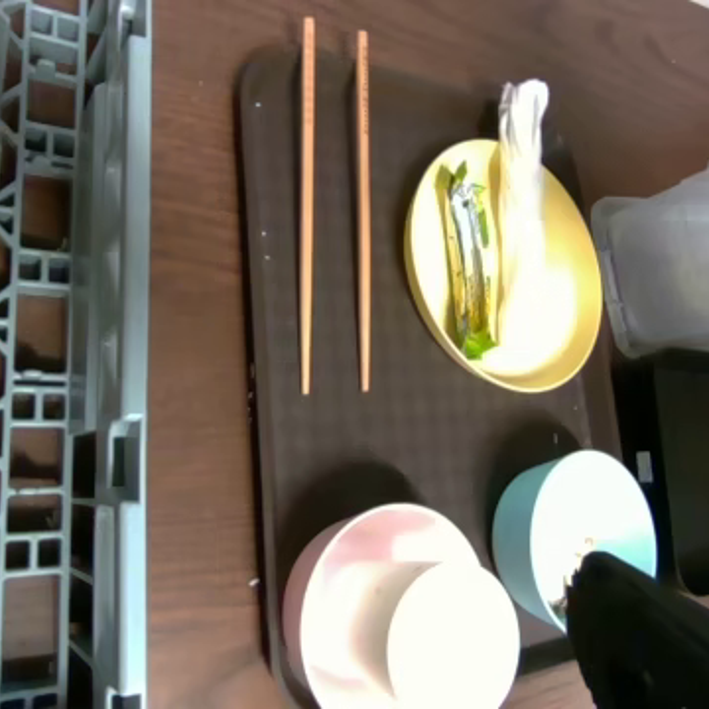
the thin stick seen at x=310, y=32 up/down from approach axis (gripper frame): Up: 7.8 cm.
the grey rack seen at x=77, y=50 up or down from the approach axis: Up.
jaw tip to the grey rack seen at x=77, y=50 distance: 32.6 cm.
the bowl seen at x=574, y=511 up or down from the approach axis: Down.
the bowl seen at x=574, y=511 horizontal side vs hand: Right.
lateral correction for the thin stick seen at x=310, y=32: Right.
